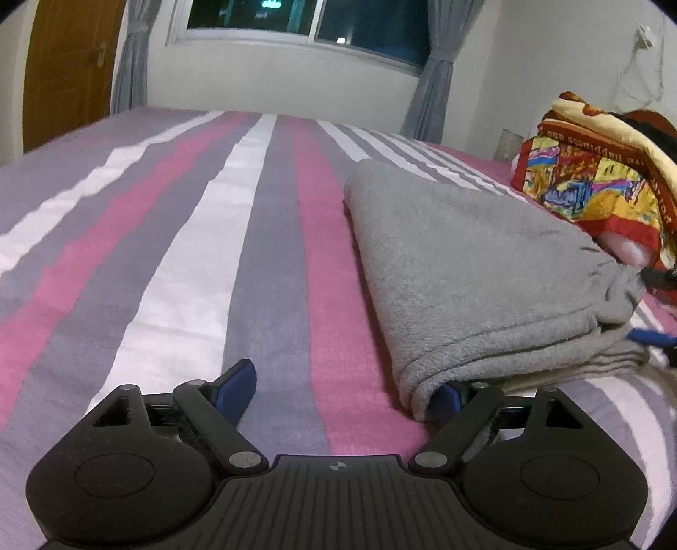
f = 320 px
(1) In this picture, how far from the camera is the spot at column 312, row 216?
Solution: 27.8 centimeters
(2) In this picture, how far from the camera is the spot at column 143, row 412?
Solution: 7.2 centimeters
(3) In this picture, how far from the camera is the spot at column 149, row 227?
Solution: 20.8 centimeters
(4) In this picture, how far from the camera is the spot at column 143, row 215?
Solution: 22.2 centimeters
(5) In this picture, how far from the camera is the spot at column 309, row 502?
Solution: 5.0 centimeters
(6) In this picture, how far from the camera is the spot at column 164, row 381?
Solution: 11.5 centimeters
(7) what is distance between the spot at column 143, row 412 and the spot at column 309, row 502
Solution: 5.4 centimeters
